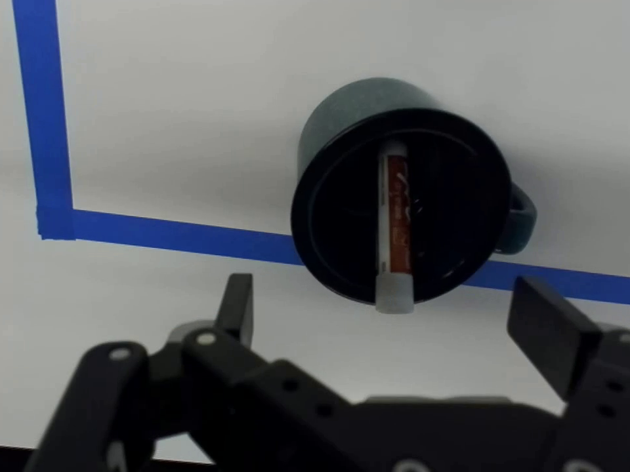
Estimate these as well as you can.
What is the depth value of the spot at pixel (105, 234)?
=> Looks like 32.8 cm.
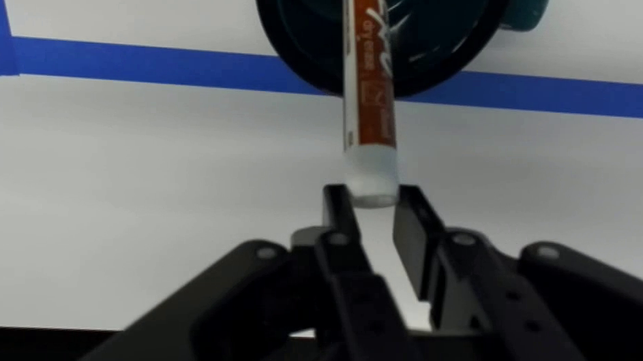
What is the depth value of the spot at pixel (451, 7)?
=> Looks like 22.7 cm.
